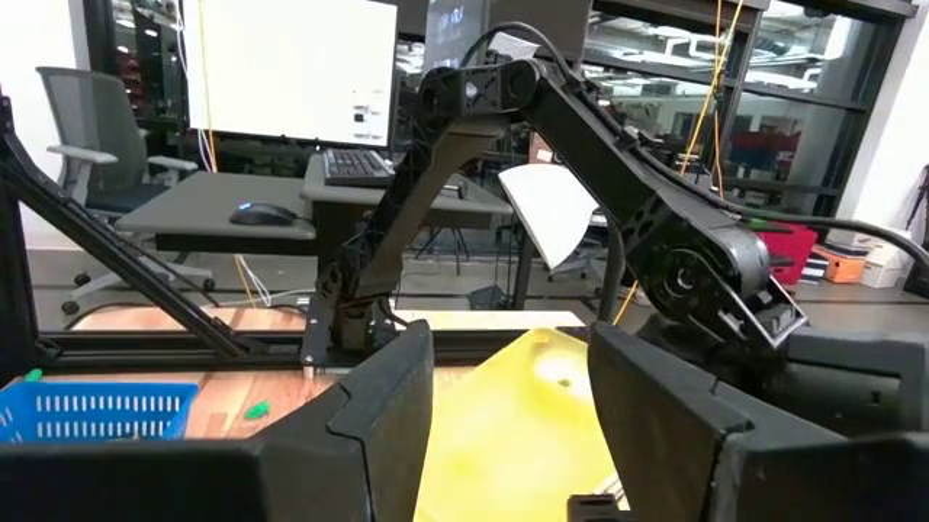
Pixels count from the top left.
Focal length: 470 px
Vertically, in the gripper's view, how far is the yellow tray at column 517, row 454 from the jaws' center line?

Down by 30.9 centimeters

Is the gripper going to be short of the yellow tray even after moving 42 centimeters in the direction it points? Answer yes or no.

No

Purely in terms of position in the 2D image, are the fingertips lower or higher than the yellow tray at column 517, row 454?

Higher

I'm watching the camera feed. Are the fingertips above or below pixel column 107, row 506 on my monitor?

Above

